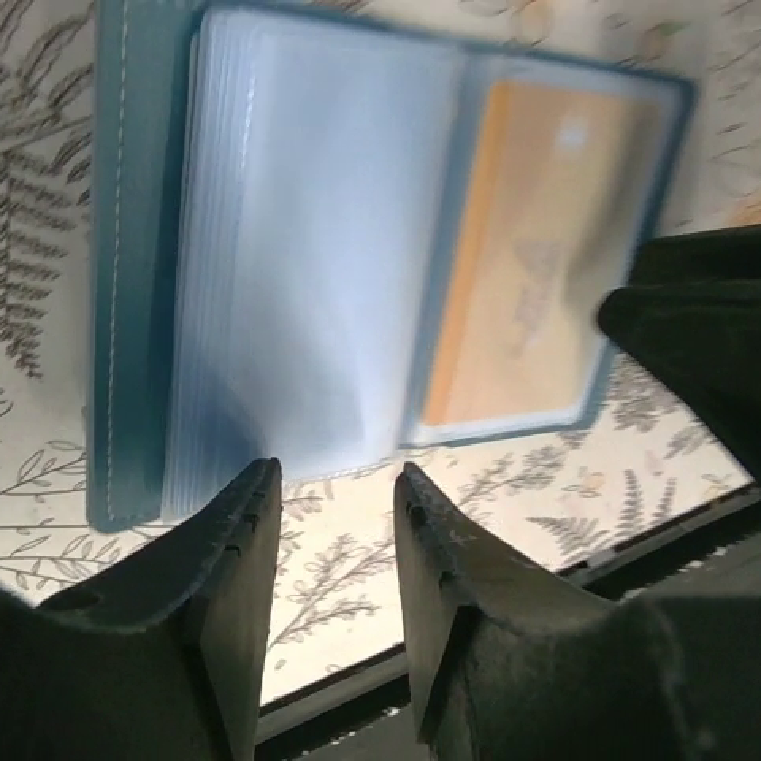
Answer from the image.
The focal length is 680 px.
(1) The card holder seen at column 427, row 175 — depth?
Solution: Looking through the camera, the card holder seen at column 427, row 175 is about 15.1 cm away.
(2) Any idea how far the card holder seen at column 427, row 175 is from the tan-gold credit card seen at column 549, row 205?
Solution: The estimated distance from the tan-gold credit card seen at column 549, row 205 to the card holder seen at column 427, row 175 is 3.8 cm.
